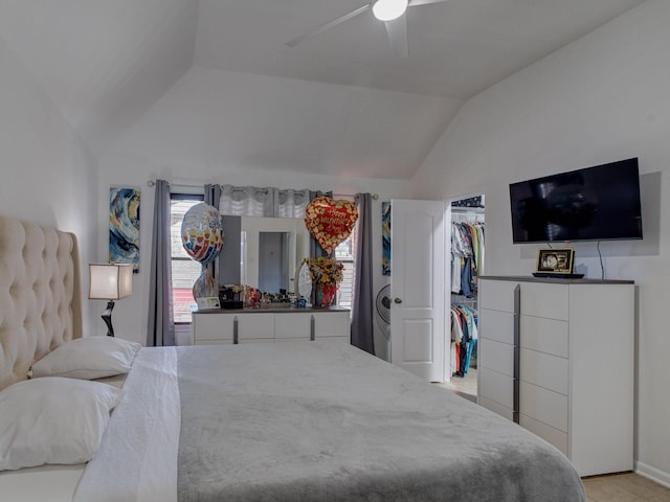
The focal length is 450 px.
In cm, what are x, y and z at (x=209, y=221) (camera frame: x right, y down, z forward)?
(-122, -29, 435)

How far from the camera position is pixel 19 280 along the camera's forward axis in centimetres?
196

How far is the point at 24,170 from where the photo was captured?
7.15 ft

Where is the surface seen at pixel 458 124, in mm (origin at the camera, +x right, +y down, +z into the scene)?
(1306, -1339, 4738)

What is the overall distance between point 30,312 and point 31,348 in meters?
0.17

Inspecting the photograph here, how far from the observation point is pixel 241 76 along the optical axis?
13.4 ft

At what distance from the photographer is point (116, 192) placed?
443 cm

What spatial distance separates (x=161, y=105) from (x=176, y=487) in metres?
3.86

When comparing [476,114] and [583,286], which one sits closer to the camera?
[583,286]

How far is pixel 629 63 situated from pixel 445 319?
2904 mm

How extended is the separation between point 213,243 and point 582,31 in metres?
3.52

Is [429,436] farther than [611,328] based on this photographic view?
No

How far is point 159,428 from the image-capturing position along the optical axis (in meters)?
1.54

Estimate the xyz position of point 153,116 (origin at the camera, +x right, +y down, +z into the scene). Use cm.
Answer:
(-175, -129, 430)

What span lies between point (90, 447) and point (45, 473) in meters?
0.12

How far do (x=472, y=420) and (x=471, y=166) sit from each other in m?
3.25

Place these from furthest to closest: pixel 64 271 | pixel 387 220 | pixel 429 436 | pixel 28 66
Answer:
1. pixel 387 220
2. pixel 64 271
3. pixel 28 66
4. pixel 429 436

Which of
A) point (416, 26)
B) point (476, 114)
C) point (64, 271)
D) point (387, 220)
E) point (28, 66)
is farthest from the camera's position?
point (387, 220)

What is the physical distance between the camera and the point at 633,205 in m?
2.63

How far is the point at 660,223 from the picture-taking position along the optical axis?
2.67 meters

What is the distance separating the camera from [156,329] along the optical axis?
441cm

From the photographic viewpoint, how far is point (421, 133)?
496 centimetres

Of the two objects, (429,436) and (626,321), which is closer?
(429,436)
